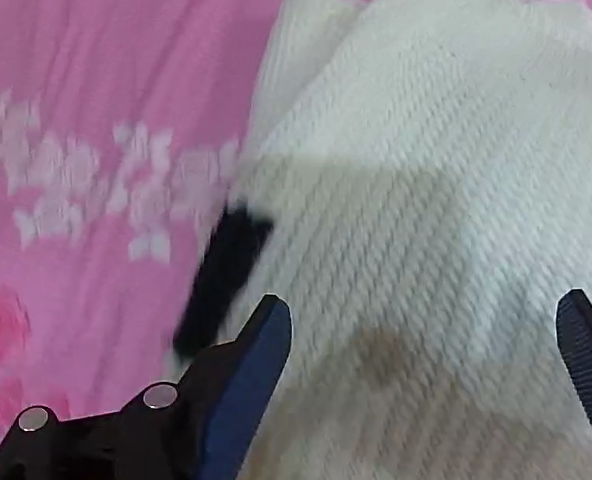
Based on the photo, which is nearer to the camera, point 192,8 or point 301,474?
point 301,474

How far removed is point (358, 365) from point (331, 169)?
0.062 meters

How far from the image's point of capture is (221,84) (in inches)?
8.56

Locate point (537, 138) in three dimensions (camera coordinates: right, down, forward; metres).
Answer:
(0.086, -0.036, 0.154)

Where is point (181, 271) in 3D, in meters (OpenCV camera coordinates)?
(-0.048, 0.014, 0.195)

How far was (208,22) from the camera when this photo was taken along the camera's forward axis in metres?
0.231

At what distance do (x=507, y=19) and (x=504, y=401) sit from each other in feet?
0.554

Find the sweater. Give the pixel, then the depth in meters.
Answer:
(579, 225), 0.139 meters

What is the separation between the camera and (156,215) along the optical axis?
0.668ft

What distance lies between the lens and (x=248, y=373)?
0.094 m

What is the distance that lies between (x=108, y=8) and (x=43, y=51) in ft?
0.162

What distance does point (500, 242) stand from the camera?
14.1 cm

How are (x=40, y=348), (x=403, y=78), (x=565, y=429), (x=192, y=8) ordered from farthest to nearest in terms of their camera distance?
(x=192, y=8) → (x=40, y=348) → (x=403, y=78) → (x=565, y=429)

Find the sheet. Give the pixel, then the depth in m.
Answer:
(33, 71), 0.247 m

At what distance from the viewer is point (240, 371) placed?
0.091m

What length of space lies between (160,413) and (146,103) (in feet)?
0.582

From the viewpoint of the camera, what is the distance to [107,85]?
0.755 ft

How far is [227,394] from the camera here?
85 mm

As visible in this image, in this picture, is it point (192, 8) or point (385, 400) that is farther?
point (192, 8)
